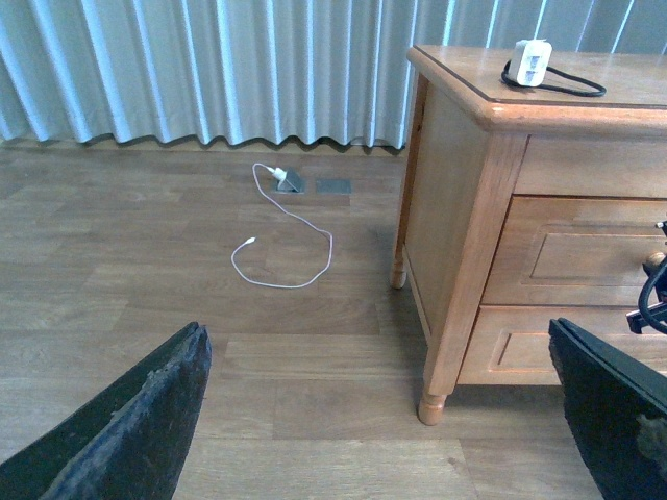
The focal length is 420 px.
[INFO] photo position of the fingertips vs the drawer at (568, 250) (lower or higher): Lower.
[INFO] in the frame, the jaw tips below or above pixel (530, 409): Above.
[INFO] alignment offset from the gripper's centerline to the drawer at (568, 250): Right: 25.6 centimetres, down: 16.1 centimetres.
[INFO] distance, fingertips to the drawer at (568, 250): 44.7 centimetres.
